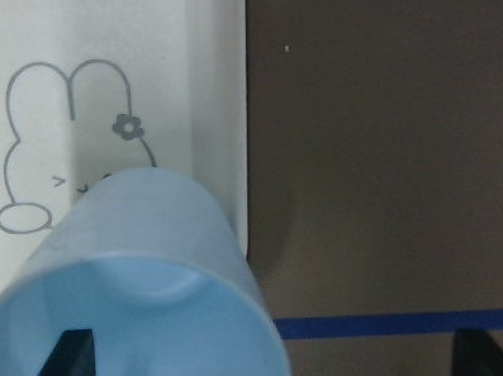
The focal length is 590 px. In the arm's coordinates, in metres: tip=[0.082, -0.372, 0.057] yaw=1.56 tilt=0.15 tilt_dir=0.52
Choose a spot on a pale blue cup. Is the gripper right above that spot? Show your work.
Pale blue cup: at (203, 367)
Going straight down, the gripper lands at: (279, 340)
Offset right in the picture ≈ -0.022 m
Offset up in the picture ≈ -0.020 m
Picture right, in the arm's axes = (cos(yaw), sin(yaw)) = (cos(1.56), sin(1.56)) = (0.011, 1.000)
Picture up, in the arm's axes = (-sin(yaw), cos(yaw)) = (-1.000, 0.011)
Move = offset right × picture right + offset up × picture up = -0.022 × (0.011, 1.000) + (-0.020) × (-1.000, 0.011) = (0.020, -0.022) m
Target = tip + move = (0.082, -0.372) + (0.020, -0.022) = (0.102, -0.394) m
Length of the move = √(0.020² + (-0.022)²) = 0.030 m
Lined up (within 0.02 m)? 0.030 ≥ 0.02, so no
